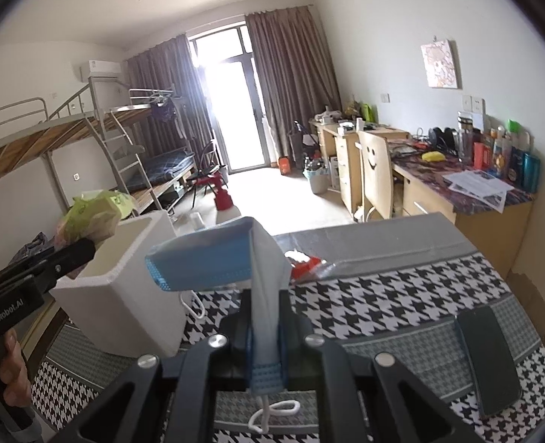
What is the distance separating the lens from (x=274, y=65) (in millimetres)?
2972

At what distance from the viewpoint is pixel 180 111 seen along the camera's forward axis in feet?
10.003

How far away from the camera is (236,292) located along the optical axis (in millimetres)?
382

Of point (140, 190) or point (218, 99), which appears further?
point (218, 99)

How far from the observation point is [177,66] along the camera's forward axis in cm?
291.2

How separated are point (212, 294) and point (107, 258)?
210mm

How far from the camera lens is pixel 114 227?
14.6cm

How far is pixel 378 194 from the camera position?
1091 mm

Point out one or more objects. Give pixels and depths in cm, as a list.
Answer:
- houndstooth-covered table (396, 301): 29.4 cm
- blue face mask (219, 259): 13.3 cm

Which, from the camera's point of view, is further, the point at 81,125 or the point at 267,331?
the point at 81,125

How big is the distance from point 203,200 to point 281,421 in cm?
309.0

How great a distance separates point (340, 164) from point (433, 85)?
1103 mm

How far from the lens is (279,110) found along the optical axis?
3297 millimetres

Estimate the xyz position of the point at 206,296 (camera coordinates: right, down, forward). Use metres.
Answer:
(-0.117, 0.132, 0.384)

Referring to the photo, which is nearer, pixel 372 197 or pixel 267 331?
pixel 267 331

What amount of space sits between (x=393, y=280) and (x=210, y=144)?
2802 mm

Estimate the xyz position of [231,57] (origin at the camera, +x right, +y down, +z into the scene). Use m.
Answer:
(-0.641, -2.710, 3.048)

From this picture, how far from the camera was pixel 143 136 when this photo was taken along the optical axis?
3441mm
